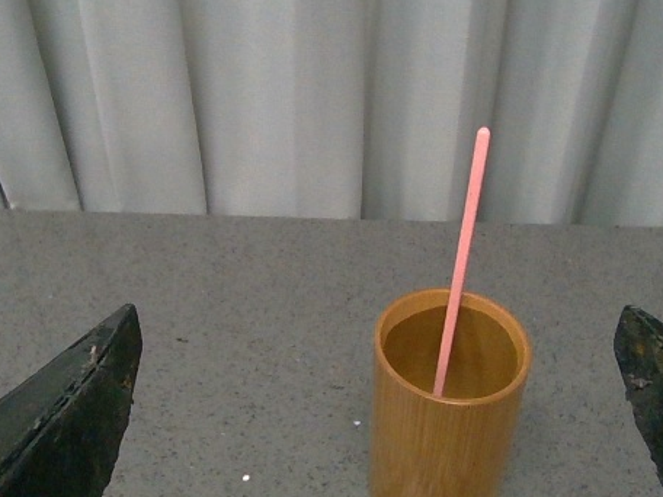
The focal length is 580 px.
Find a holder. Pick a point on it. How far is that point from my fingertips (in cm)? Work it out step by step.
Where the fingertips would meet: pixel (364, 320), depth ≈ 10.0 cm
Holder: pixel (449, 445), depth ≈ 28.4 cm
Ahead = object depth - fingertip depth = 28.4 - 10.0 = 18.4 cm
Right of the fingertips ≈ 5.7 cm
Down from the fingertips ≈ 10.4 cm
Total distance = sqrt(ahead^2 + right^2 + down^2) = sqrt(18.4^2 + 5.7^2 + 10.4^2) = 21.9 cm
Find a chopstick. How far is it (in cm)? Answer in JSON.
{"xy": [461, 265], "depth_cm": 31.1}
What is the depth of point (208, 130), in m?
0.612
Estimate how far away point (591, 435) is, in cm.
39.9
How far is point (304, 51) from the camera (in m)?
0.531
